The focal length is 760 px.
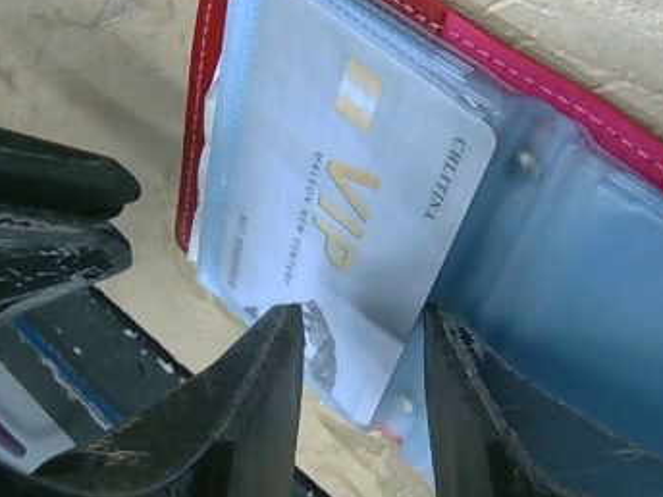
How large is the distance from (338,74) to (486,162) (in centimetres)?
3.2

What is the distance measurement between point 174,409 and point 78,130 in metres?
0.168

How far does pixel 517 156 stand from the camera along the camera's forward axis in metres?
0.117

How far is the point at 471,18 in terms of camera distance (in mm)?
122

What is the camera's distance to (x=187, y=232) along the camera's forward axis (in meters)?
0.204

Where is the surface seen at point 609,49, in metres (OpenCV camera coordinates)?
(0.041, -0.029, 0.108)

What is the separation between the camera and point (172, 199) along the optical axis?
0.215 m

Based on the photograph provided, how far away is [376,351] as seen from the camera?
0.520ft

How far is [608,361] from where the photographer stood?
117mm

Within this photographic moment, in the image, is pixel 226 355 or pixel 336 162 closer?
pixel 226 355

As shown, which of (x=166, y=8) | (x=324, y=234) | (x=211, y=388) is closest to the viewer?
(x=211, y=388)

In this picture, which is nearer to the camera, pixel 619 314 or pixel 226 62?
pixel 619 314

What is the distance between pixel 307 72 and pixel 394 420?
0.260 feet

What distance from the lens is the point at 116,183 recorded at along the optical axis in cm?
16.5

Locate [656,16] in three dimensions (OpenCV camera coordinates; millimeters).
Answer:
(45, -32, 101)

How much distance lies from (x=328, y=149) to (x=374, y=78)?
2.0 centimetres

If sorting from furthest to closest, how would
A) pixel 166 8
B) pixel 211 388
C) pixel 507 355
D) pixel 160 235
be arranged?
pixel 160 235 > pixel 166 8 > pixel 507 355 > pixel 211 388

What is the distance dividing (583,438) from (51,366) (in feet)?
0.977

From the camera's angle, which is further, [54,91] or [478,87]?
[54,91]

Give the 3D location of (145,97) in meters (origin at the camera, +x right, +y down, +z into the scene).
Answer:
(-0.049, -0.040, 0.203)

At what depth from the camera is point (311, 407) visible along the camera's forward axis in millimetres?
211

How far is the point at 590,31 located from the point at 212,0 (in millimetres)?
83

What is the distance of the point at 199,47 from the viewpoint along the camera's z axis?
0.166 metres
